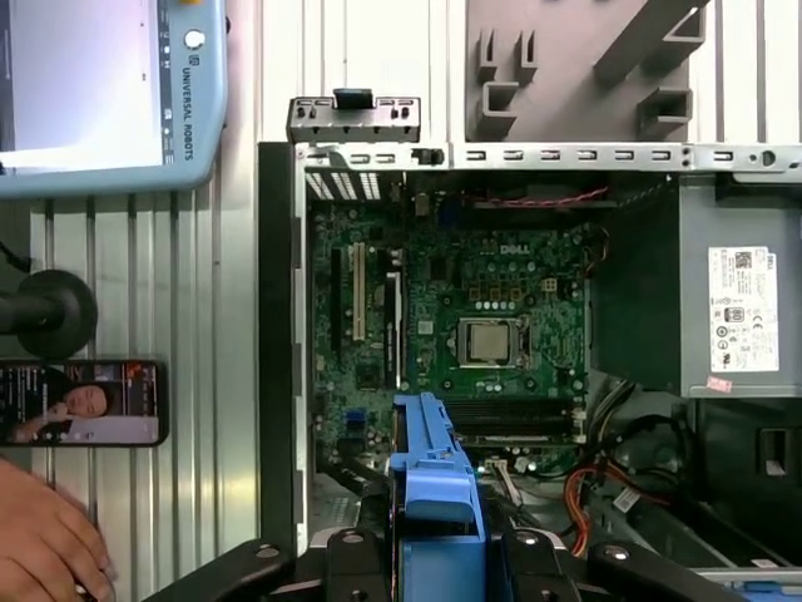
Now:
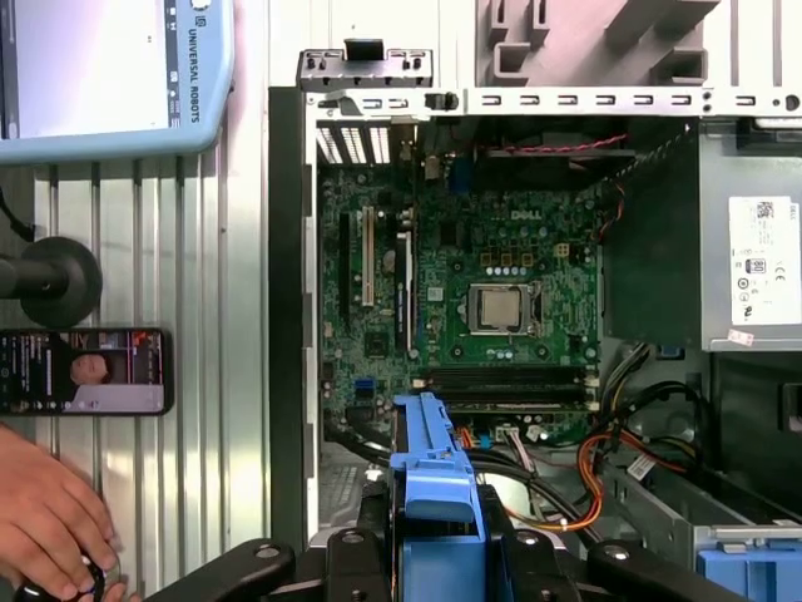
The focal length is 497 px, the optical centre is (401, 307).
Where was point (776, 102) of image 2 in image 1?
[752, 157]
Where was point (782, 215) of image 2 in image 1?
[760, 265]
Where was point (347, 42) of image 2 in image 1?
[337, 92]
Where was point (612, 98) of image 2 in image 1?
[593, 153]
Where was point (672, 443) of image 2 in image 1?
[658, 474]
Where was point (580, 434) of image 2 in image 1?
[568, 465]
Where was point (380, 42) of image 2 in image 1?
[369, 92]
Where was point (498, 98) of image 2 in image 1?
[482, 153]
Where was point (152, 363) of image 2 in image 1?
[147, 395]
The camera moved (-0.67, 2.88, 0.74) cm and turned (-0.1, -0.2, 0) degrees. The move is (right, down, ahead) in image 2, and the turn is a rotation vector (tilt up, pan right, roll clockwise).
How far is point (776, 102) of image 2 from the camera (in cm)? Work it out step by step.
In image 1: (752, 157)
Lens distortion: small
Without the rotation = (752, 157) rotated by (0.1, 0.2, 0) degrees = (755, 156)
Parallax in y = 156 - 102 = 54 px
Pixels from centre = 156 - 307 = -151 px
Depth = (focal length · move down - pixels from centre · move ahead) / parallax = (497 · 2.88 - (-151) · 0.74) / 54 = (1431.36 - (-111.74)) / 54 = 1543.1 / 54 = 28.6 cm
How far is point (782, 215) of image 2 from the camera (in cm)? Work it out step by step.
In image 1: (760, 265)
Lens distortion: small
Without the rotation = (760, 265) rotated by (0.1, 0.2, 0) degrees = (763, 264)
Parallax in y = 264 - 215 = 49 px
Pixels from centre = 264 - 307 = -43 px
Depth = (focal length · move down - pixels from centre · move ahead) / parallax = (497 · 2.88 - (-43) · 0.74) / 49 = (1431.36 - (-31.82)) / 49 = 1463.18 / 49 = 29.9 cm
